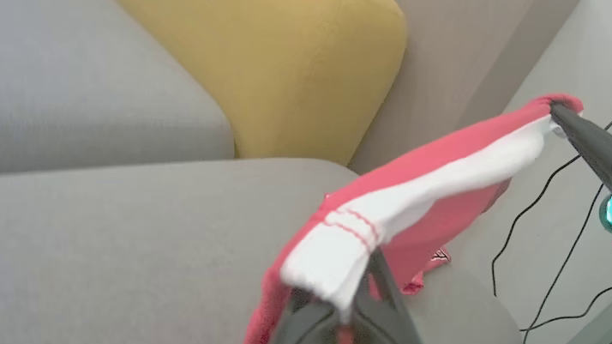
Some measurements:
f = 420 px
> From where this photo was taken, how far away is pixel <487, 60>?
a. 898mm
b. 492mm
a
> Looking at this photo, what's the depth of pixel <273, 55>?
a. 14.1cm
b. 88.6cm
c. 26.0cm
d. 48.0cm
b
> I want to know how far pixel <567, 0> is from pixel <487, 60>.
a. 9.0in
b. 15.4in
a
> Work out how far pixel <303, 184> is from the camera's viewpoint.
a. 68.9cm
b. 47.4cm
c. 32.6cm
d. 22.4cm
a
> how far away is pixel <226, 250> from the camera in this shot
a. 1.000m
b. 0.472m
b
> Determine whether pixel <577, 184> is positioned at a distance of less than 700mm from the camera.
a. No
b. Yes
a
